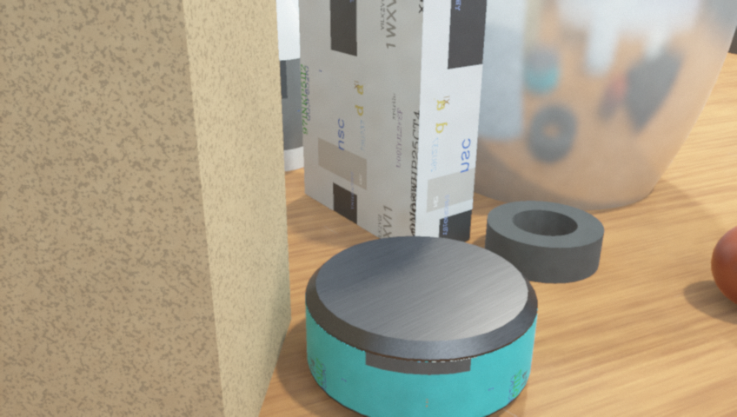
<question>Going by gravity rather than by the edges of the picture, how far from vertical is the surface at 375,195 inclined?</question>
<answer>0 degrees</answer>
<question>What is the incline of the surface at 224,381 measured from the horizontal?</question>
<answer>89 degrees</answer>
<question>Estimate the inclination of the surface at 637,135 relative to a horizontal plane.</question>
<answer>74 degrees</answer>
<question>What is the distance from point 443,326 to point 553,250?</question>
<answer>110 millimeters</answer>
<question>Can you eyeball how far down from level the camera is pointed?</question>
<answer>23 degrees</answer>
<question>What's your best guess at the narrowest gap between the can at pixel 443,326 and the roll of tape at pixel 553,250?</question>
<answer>41 millimeters</answer>
